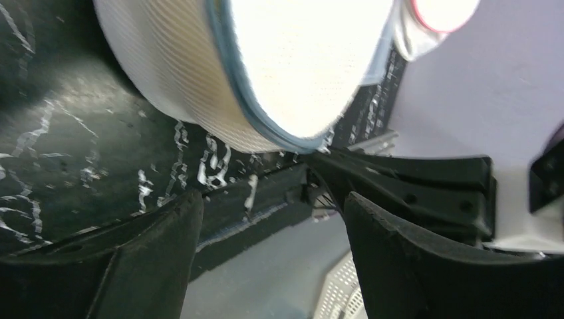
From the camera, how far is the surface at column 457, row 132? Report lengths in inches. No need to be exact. 25 inches
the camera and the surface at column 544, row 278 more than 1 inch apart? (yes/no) Yes
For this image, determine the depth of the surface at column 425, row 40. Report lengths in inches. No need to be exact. 18 inches
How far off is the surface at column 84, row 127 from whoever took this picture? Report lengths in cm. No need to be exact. 21 centimeters
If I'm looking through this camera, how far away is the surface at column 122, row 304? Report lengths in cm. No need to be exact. 7 centimeters
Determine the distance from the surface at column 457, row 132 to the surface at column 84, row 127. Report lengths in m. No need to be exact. 0.70 meters
